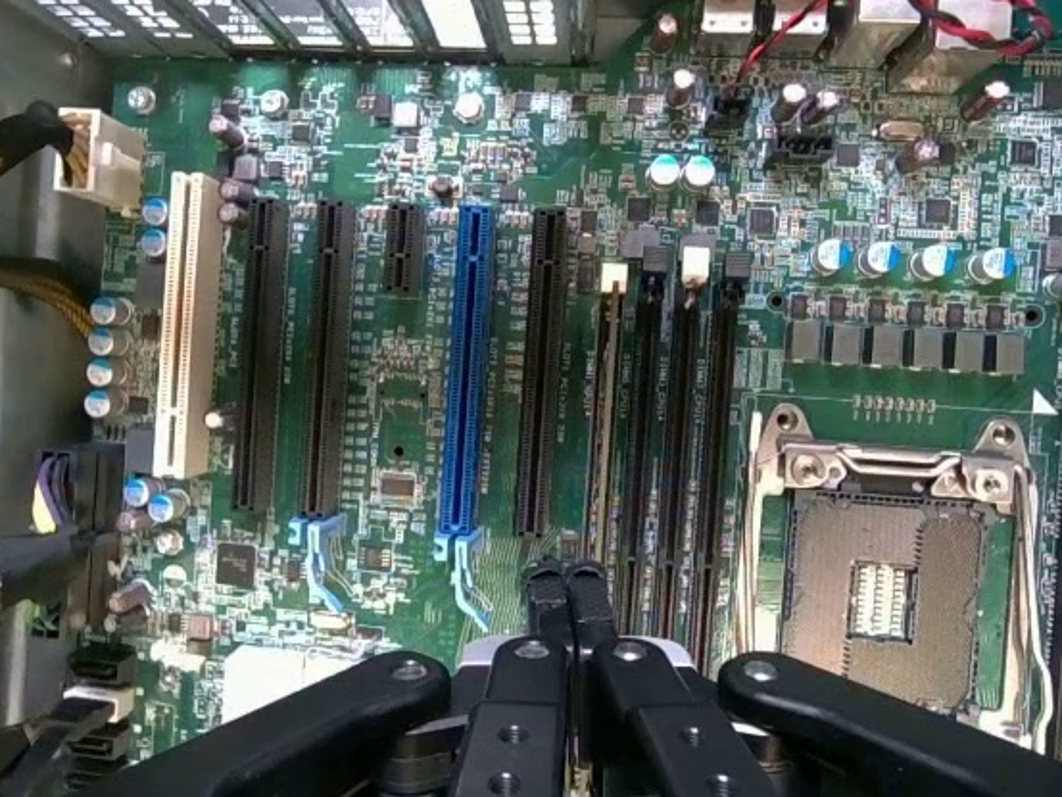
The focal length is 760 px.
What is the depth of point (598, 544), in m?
0.211
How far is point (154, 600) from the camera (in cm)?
22.9
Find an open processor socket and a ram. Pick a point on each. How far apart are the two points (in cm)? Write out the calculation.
Open processor socket: pixel (884, 588), depth ≈ 20.4 cm
Ram: pixel (602, 429), depth ≈ 20.9 cm
Offset in the image plane ≈ 8.8 cm
Depth offset = 20.9 - 20.4 = 0.5 cm
Straight-line distance = sqrt(offset in the image plane^2 + depth offset^2) = sqrt(8.8^2 + 0.5^2) = 8.8 cm
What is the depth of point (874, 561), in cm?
20.3
